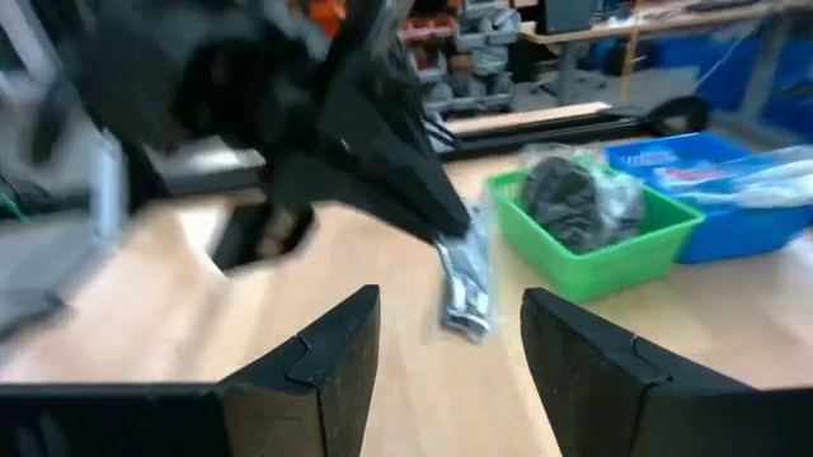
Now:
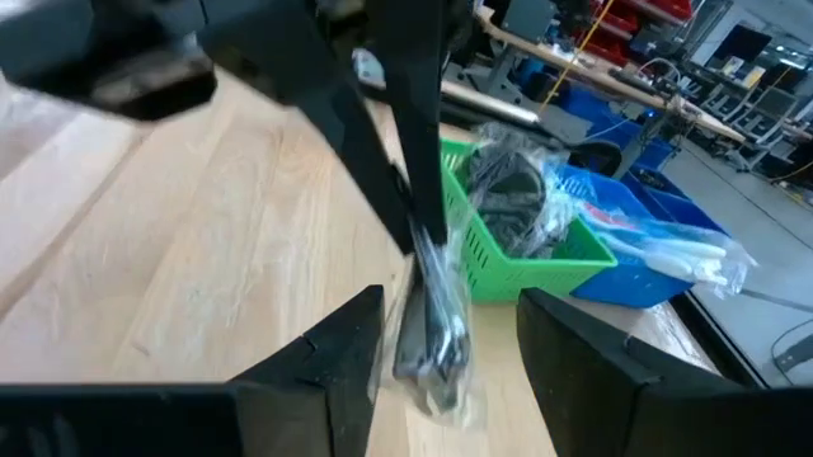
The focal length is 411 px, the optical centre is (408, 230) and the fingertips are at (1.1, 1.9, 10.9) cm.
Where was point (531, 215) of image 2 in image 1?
[591, 208]
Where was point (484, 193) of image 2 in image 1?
[545, 208]
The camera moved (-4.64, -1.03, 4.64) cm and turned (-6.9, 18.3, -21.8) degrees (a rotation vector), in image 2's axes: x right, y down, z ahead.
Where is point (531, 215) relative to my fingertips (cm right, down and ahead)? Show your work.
In image 1: (591, 208)
Lens distortion: small
Corrected for the turn = (591, 208) rotated by (6.9, -18.3, 21.8) degrees = (457, 203)
Parallax in x = 457 - 531 = -74 px
Pixels from centre = 457 - 408 = 49 px
Depth = (focal length × move right - pixels from centre × move ahead) / parallax = (411 × (-4.64) - 49 × 4.64) / (-74) = (-1907.04 - 227.36) / (-74) = -2134.4 / (-74) = 28.8 cm
Right of the camera = (x - centre x) × depth / focal length = (531 - 408) × 28.8 / 411 = 8.6 cm
Down from the camera = (y - centre y) × depth / focal length = (215 - 230) × 28.8 / 411 = -1.1 cm
From the fingertips = (right, down, depth) - fingertips = (8.6, -1.1, 28.8) - (1.1, 1.9, 10.9) = (7.5, -3.0, 17.9) cm
Between the fingers? no
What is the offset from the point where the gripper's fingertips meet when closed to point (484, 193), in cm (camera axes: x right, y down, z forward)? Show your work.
In image 1: (545, 208)
Lens distortion: small
Corrected for the turn = (545, 208) rotated by (6.9, -18.3, 21.8) degrees = (420, 187)
Parallax in x = 420 - 484 = -64 px
Pixels from centre = 420 - 408 = 12 px
Depth = (focal length × move right - pixels from centre × move ahead) / parallax = (411 × (-4.64) - 12 × 4.64) / (-64) = (-1907.04 - 55.68) / (-64) = -1962.72 / (-64) = 30.7 cm
Right of the camera = (x - centre x) × depth / focal length = (484 - 408) × 30.7 / 411 = 5.7 cm
Down from the camera = (y - centre y) × depth / focal length = (193 - 230) × 30.7 / 411 = -2.8 cm
From the fingertips = (right, down, depth) - fingertips = (5.7, -2.8, 30.7) - (1.1, 1.9, 10.9) = (4.6, -4.7, 19.8) cm
Between the fingers? no
